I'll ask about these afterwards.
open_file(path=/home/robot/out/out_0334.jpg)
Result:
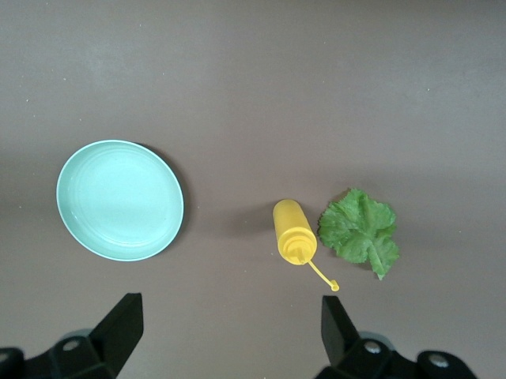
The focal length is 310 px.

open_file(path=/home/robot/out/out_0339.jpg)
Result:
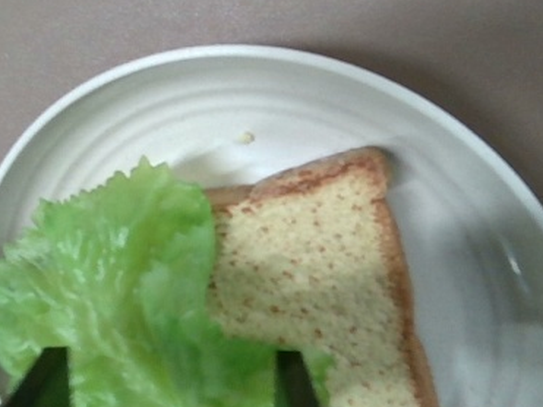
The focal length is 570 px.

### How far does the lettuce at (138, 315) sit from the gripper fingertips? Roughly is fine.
21mm

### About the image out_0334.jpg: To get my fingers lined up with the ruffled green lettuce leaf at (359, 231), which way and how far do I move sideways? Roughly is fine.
right: 185mm

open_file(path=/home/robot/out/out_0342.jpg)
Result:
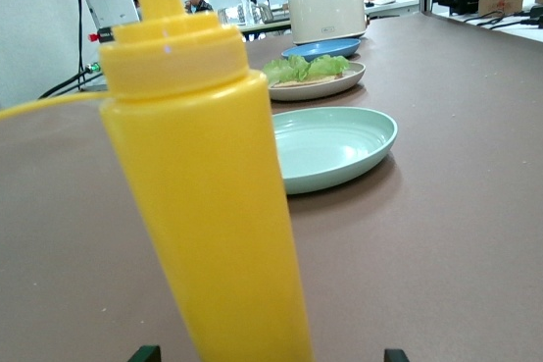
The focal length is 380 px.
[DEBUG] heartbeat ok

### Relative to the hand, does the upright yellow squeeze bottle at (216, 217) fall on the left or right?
left

